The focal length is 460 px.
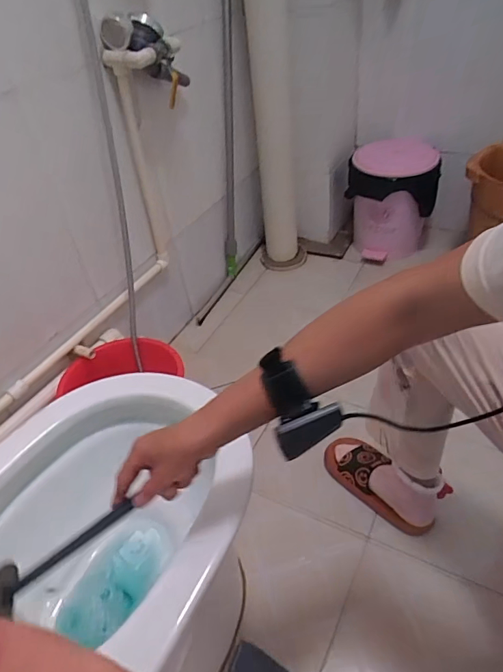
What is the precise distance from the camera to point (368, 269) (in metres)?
1.56

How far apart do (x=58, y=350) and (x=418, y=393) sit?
730 mm

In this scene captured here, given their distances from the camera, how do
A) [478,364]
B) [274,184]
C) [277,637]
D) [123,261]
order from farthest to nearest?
1. [274,184]
2. [123,261]
3. [277,637]
4. [478,364]

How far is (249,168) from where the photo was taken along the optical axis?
1512 millimetres

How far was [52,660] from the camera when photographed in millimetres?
298

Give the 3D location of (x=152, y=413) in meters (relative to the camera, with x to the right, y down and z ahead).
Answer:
(-0.151, 0.119, 0.708)

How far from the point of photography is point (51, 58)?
0.83m

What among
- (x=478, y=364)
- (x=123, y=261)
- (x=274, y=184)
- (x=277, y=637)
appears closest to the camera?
(x=478, y=364)

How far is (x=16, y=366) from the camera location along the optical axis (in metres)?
0.92

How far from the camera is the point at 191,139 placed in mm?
1234

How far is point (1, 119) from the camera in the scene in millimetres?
812

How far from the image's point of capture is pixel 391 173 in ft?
4.73

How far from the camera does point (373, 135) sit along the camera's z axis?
1647 mm

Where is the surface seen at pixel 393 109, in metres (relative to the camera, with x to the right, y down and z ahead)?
(0.495, -0.785, 1.610)

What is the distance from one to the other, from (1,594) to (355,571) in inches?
23.04

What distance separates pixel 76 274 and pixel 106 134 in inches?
12.14

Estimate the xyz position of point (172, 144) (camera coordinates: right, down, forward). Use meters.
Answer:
(-0.202, -0.492, 1.188)

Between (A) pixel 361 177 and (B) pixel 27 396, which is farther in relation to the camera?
(A) pixel 361 177

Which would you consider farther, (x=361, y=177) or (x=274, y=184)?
(x=274, y=184)

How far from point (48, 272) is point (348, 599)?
855mm

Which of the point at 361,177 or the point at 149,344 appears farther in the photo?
the point at 361,177

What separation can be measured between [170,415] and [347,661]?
0.48 meters

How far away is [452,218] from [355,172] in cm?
43.2
